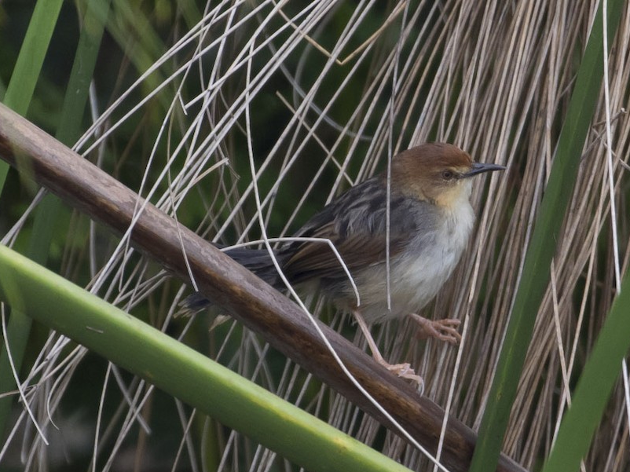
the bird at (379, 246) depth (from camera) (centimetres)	46.7
